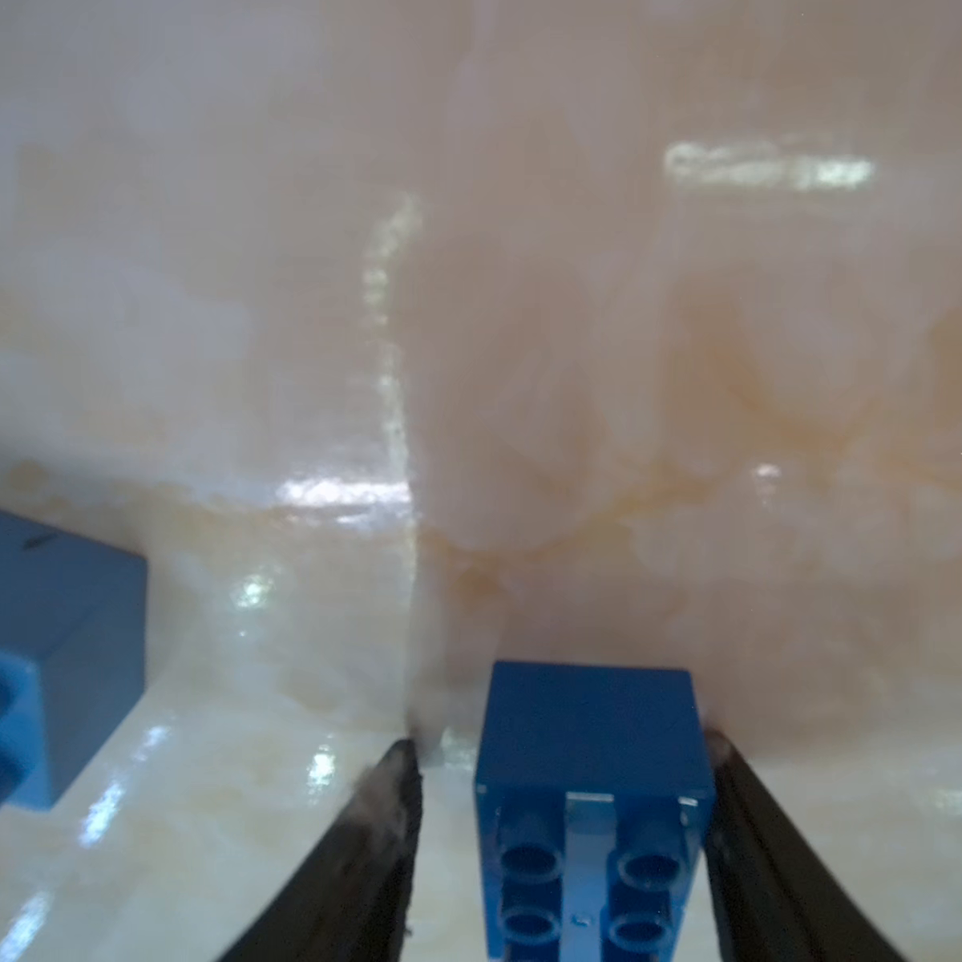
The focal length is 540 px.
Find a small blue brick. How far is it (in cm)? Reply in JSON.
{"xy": [595, 786], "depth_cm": 7.0}
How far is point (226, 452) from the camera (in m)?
0.074
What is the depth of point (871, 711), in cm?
9.1
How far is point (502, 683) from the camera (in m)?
0.084
